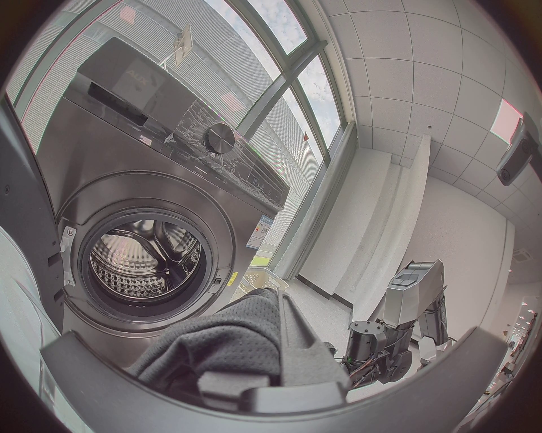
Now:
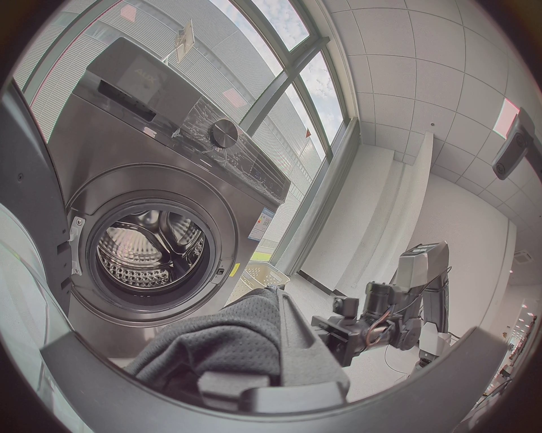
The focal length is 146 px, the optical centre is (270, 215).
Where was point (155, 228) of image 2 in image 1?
[151, 235]
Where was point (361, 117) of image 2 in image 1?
[358, 121]
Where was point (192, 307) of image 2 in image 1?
[189, 317]
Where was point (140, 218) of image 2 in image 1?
[135, 225]
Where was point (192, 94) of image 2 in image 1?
[186, 98]
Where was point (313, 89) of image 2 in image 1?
[311, 93]
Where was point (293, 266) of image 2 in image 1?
[291, 271]
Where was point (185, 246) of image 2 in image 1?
[181, 253]
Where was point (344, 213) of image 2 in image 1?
[342, 217]
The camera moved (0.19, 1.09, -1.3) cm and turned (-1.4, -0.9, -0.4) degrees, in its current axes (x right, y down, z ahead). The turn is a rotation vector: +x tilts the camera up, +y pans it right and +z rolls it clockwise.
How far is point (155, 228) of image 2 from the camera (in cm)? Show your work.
Same point in image 1: (151, 235)
Lens distortion: too large to triangulate
Depth ≈ 48.1 cm
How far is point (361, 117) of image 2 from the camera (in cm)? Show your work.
Same point in image 1: (358, 121)
Lens distortion: too large to triangulate
Depth ≈ 193.3 cm
